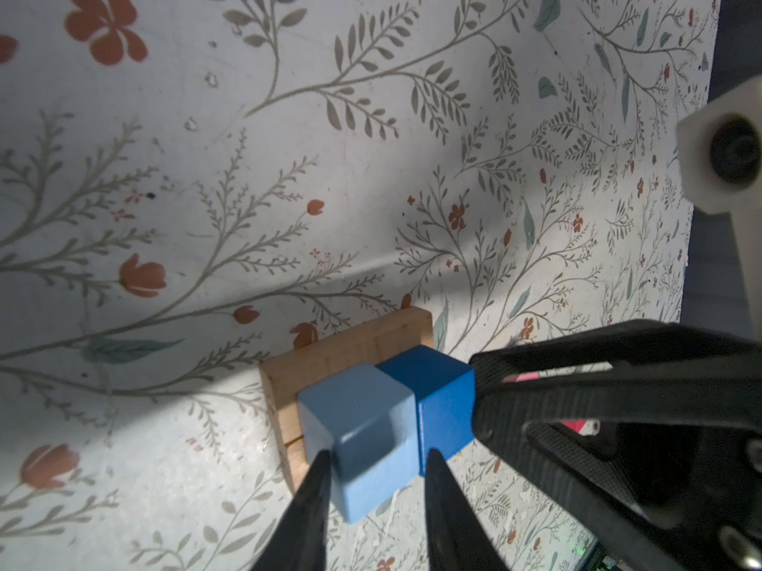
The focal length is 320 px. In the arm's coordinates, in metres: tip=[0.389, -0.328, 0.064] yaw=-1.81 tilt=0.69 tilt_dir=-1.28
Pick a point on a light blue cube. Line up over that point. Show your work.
Light blue cube: at (361, 429)
Going straight down, the gripper lands at: (369, 466)
Offset right in the image ≈ -0.004 m
Offset up in the image ≈ 0.011 m
Image right, in the arm's axes = (cos(yaw), sin(yaw)) = (cos(-1.81), sin(-1.81)) = (-0.237, -0.972)
Image up, in the arm's axes = (-sin(yaw), cos(yaw)) = (0.972, -0.237)
Move = offset right × image right + offset up × image up = -0.004 × (-0.237, -0.972) + 0.011 × (0.972, -0.237) = (0.012, 0.001) m
Goal = tip + move = (0.389, -0.328) + (0.012, 0.001) = (0.401, -0.327) m
Length of the move = √(0.012² + 0.001²) = 0.012 m
Lined up before moving (within 0.02 m)? 0.012 < 0.02, so yes
